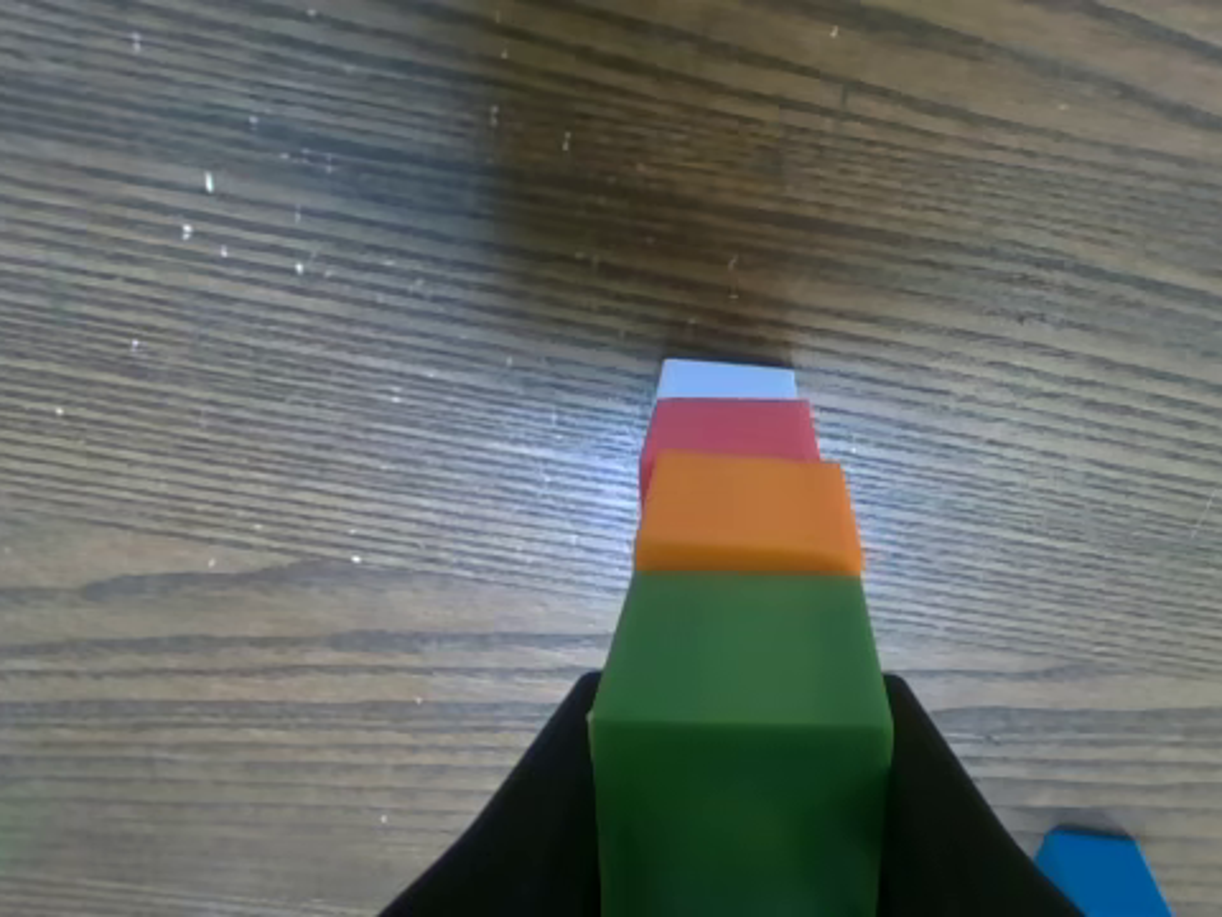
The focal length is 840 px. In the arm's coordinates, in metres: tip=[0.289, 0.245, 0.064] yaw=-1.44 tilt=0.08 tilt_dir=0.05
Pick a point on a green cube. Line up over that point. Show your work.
Green cube: at (739, 683)
Going straight down, the gripper lands at: (737, 723)
Gap right in the picture ≈ 0.000 m
Gap up in the picture ≈ 0.014 m
Picture right, in the arm's axes = (cos(yaw), sin(yaw)) = (cos(-1.44), sin(-1.44)) = (0.130, -0.991)
Picture up, in the arm's axes = (-sin(yaw), cos(yaw)) = (0.991, 0.130)
Move = gap right · picture right + gap up · picture up = 0.000 · (0.130, -0.991) + 0.014 · (0.991, 0.130) = (0.014, 0.002) m
Target = tip + move = (0.289, 0.245) + (0.014, 0.002) = (0.303, 0.247) m
Length of the move = √(0.014² + 0.002²) = 0.014 m
Lined up before moving (within 0.02 m)? 0.014 < 0.02, so yes
